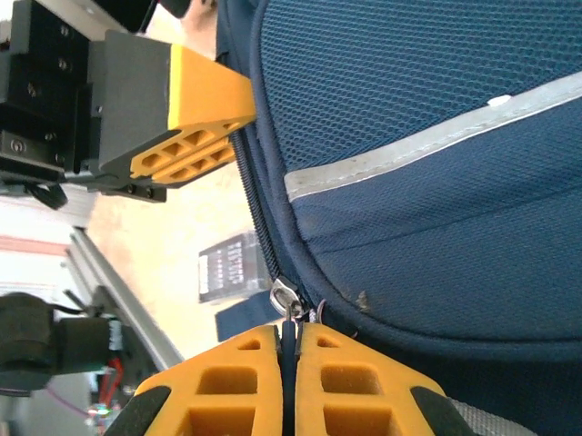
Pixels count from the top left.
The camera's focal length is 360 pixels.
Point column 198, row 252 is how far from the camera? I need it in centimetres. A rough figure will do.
It's roughly 36 centimetres from the lens.
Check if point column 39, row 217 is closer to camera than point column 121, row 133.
No.
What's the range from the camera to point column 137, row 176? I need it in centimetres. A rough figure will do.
It's about 15 centimetres away.
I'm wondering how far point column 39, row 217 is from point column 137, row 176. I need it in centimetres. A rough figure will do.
Around 60 centimetres, point to point.
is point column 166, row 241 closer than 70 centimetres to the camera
Yes.
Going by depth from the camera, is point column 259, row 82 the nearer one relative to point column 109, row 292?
Yes.
